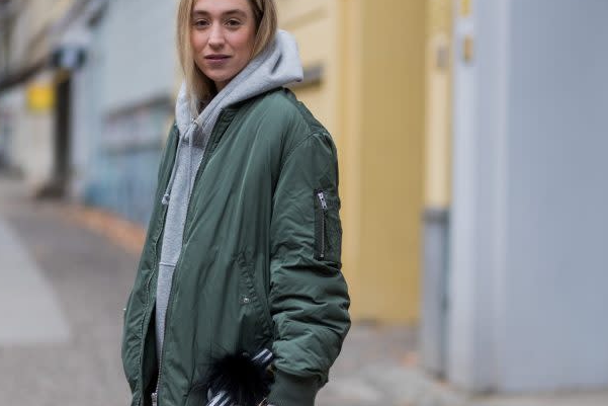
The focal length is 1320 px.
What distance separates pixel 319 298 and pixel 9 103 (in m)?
57.8

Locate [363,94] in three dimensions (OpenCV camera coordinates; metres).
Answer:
(0.47, -0.84, 10.31)

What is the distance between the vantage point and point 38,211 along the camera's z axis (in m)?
26.6

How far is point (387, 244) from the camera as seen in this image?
413 inches

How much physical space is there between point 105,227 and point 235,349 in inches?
720

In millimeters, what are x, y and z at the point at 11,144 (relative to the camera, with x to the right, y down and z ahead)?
(-13764, -2761, 62323)

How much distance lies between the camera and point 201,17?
2.93 meters

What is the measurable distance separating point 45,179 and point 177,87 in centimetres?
1945

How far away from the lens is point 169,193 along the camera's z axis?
2.98 metres

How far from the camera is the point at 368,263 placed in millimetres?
10397

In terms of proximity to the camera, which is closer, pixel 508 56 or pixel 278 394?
pixel 278 394

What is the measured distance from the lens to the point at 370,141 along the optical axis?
1035 cm

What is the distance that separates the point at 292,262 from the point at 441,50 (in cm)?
539

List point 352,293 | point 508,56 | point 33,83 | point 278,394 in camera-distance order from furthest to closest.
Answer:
point 33,83 → point 352,293 → point 508,56 → point 278,394

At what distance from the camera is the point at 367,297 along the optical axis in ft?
34.1

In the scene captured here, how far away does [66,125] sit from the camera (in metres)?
32.7

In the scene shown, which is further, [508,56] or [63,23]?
[63,23]

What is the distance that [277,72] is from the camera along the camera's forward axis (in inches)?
114

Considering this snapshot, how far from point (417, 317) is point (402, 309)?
6.3 inches

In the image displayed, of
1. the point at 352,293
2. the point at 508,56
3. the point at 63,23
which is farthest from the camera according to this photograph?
the point at 63,23

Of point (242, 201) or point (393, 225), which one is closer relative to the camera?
point (242, 201)

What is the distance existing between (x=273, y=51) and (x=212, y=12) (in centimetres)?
16

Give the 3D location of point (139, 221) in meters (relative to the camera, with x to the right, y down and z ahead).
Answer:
(-2.52, 0.28, 20.22)
